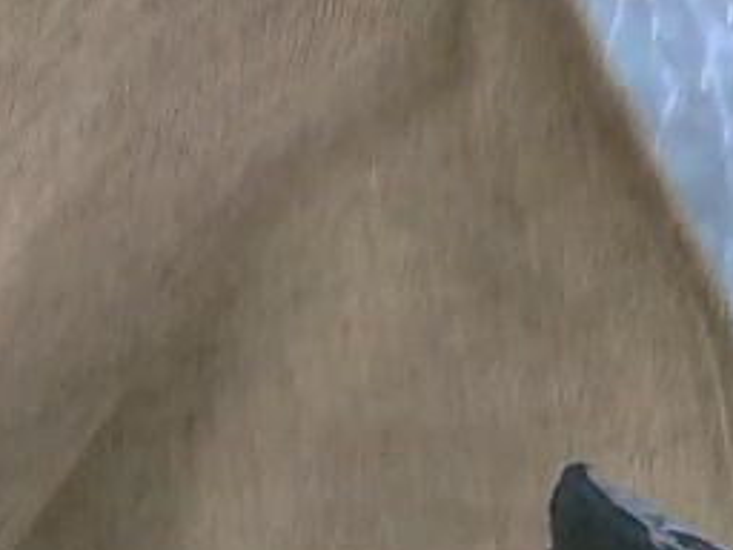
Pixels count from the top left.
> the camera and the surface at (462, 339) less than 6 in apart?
no
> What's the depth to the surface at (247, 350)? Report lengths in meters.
It's 0.195 m away.
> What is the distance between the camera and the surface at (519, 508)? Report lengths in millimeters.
The camera is 202 mm from the surface at (519, 508).
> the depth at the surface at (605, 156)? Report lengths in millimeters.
Around 205 mm.
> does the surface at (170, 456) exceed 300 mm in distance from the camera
no
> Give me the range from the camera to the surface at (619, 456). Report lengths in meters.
That's 0.205 m.
